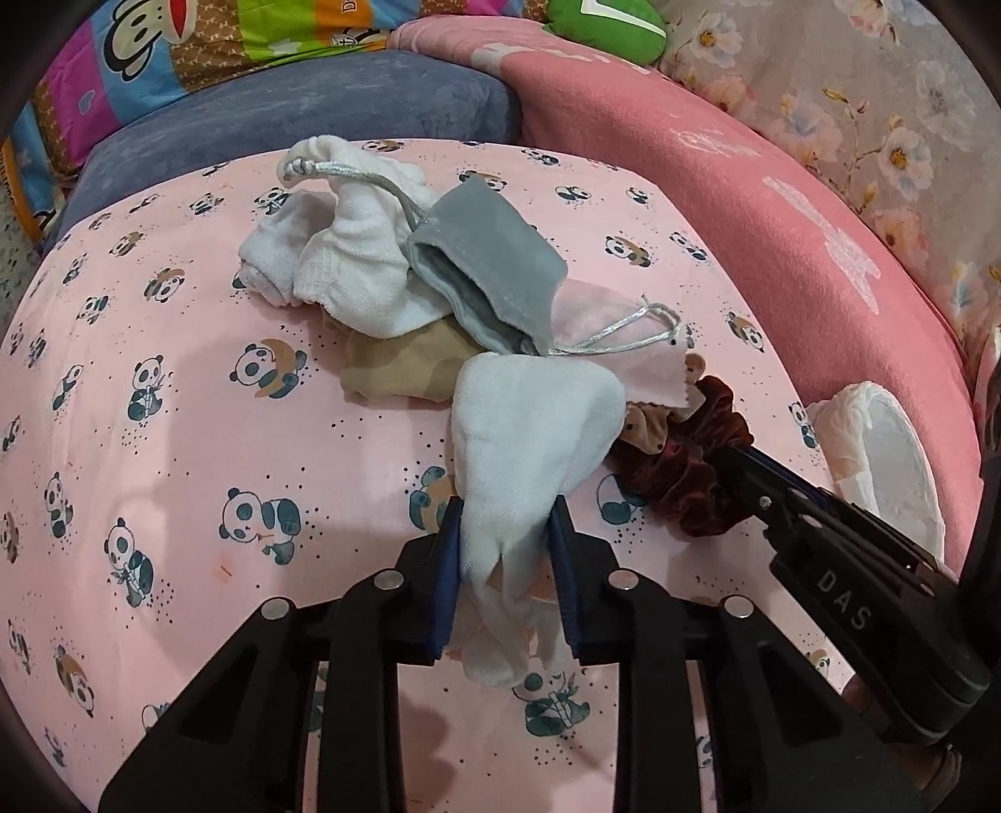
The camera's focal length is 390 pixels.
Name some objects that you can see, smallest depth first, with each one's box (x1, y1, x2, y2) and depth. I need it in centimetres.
- brown scrunchie: [611, 376, 753, 537], 13.8 cm
- olive green cloth: [340, 315, 483, 402], 14.0 cm
- gray velvet drawstring pouch: [404, 176, 567, 356], 14.6 cm
- pink drawstring pouch: [551, 279, 688, 408], 17.1 cm

